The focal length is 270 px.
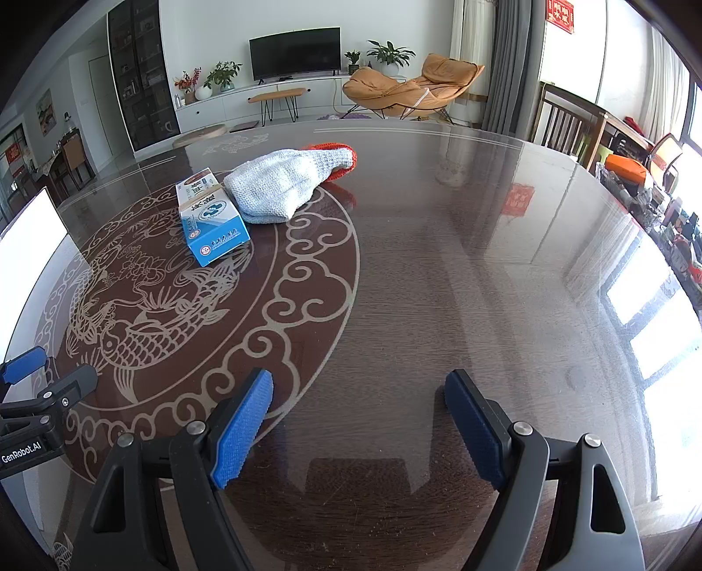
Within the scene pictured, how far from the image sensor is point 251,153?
0.306 metres

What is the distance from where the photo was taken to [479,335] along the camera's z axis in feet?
0.451

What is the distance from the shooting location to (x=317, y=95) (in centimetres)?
200.8

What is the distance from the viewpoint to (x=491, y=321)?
143mm

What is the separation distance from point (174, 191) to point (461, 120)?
2691mm

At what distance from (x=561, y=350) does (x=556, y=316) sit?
1.04 inches

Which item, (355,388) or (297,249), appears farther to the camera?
(297,249)

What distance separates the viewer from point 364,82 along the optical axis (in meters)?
1.459

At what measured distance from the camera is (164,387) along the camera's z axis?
0.117 meters

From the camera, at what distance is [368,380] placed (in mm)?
124

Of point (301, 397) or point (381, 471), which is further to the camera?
point (301, 397)

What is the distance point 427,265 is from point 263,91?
2.840 m

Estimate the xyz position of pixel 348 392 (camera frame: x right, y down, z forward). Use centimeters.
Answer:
(-0.3, 4.2, 12.0)

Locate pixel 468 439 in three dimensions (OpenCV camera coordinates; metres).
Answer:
(0.042, 0.051, 0.085)

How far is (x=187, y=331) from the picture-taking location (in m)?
0.139

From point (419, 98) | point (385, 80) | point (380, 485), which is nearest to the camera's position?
point (380, 485)

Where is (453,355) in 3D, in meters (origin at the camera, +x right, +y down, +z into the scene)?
(0.051, 0.028, 0.131)

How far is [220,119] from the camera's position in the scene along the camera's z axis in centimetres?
210.2

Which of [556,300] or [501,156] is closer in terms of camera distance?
[556,300]

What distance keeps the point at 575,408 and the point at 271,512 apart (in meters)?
0.164

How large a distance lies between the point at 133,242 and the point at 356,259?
229 mm

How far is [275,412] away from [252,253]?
11.2 cm

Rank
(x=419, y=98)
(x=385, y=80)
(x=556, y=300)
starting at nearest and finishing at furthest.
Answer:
(x=556, y=300) → (x=419, y=98) → (x=385, y=80)
